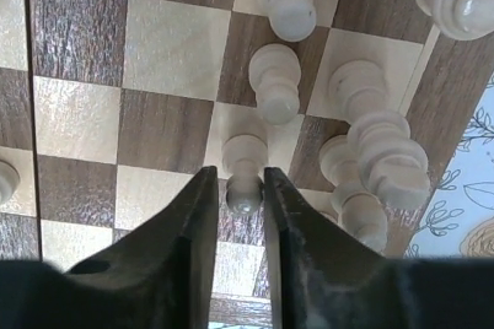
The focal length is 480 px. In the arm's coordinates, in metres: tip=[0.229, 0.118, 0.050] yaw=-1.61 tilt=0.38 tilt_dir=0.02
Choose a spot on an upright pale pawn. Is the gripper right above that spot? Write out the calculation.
Upright pale pawn: pixel (242, 157)
Going straight down, the gripper lands at: (237, 181)
Error right in the image ≈ 0.002 m
Error up in the image ≈ 0.003 m
Image right, in the arm's axes = (cos(yaw), sin(yaw)) = (cos(-1.61), sin(-1.61)) = (-0.039, -0.999)
Image up, in the arm's axes = (-sin(yaw), cos(yaw)) = (0.999, -0.039)
Move = error right × image right + error up × image up = 0.002 × (-0.039, -0.999) + 0.003 × (0.999, -0.039) = (0.003, -0.002) m
Goal = tip + move = (0.229, 0.118) + (0.003, -0.002) = (0.232, 0.116) m
Length of the move = √(0.003² + (-0.002)²) = 0.004 m
Lined up (within 0.02 m)? 0.004 < 0.02, so yes
